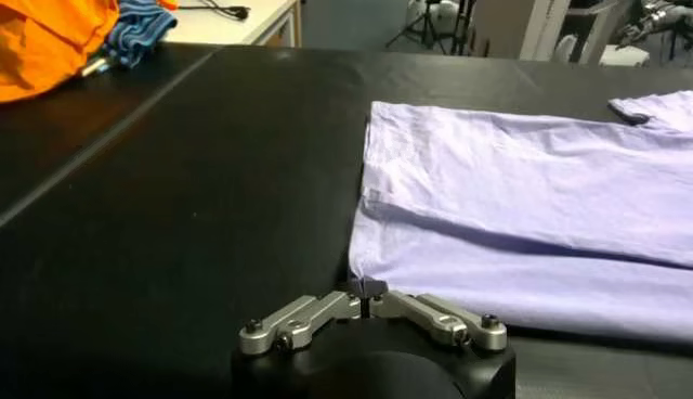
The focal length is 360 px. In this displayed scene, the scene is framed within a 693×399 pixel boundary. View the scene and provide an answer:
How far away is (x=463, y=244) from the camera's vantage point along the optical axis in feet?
0.912

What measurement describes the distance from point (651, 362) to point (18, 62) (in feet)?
2.374

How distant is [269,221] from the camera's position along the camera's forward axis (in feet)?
0.977

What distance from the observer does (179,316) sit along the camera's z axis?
228mm

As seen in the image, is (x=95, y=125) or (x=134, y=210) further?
(x=95, y=125)

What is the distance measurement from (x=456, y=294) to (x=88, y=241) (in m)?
0.285

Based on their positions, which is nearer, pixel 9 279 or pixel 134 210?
pixel 9 279

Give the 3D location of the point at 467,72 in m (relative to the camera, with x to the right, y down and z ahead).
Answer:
(0.191, -0.207, 0.567)

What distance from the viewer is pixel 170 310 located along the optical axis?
0.231 meters

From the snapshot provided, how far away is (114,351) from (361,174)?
0.782 ft

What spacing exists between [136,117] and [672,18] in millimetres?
2507

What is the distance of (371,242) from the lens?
27.4 cm

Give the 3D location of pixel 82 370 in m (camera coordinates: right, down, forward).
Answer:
(-0.151, 0.096, 0.200)

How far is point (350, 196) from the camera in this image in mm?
325

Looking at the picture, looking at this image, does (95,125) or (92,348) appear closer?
(92,348)

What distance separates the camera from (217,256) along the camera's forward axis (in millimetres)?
268

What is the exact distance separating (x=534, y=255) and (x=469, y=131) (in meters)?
0.183

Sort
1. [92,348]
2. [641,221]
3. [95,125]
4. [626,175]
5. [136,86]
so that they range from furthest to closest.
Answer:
[136,86] → [95,125] → [626,175] → [641,221] → [92,348]

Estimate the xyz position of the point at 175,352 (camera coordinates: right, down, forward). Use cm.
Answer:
(-10.2, 9.0, 21.0)

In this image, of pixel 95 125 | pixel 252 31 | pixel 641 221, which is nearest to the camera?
pixel 641 221

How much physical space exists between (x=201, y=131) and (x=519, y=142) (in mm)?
363

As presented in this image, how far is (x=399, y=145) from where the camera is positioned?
38.4 centimetres

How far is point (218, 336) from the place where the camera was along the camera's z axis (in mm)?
218
